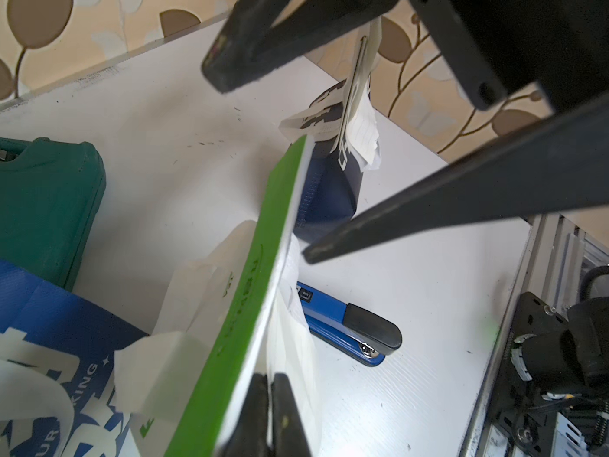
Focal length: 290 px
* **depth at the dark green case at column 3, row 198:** 25.8 cm.
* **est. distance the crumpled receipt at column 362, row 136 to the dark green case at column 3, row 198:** 37.0 cm.
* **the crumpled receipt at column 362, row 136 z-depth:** 30.8 cm.
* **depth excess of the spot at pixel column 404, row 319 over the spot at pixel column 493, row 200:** 31.2 cm.
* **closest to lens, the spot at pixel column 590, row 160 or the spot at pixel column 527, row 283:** The spot at pixel column 590, row 160.
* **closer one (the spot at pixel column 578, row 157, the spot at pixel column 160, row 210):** The spot at pixel column 578, row 157.
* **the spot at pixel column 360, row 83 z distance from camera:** 23.4 cm.
